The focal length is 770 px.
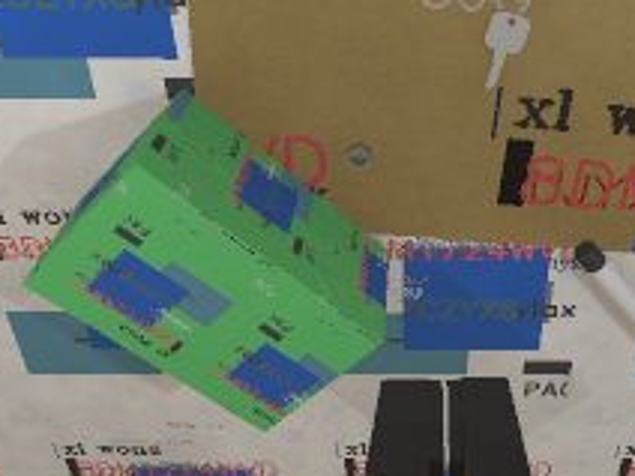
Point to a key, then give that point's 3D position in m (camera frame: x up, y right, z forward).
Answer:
(504, 40), at (0.098, 0.093, 0.366)

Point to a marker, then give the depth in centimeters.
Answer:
(630, 303), 43.9 centimeters

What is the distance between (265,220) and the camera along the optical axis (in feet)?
1.276

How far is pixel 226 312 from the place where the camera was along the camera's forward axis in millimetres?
393

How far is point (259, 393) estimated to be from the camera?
1.393 ft

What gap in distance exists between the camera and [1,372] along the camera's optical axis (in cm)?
55.4

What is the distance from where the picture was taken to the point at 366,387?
528mm

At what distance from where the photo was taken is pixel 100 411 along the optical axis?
56.8 cm

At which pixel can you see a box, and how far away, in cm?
(220, 267), 37.7 cm

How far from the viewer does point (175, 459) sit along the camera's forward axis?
1.938ft

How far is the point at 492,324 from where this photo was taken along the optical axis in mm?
483
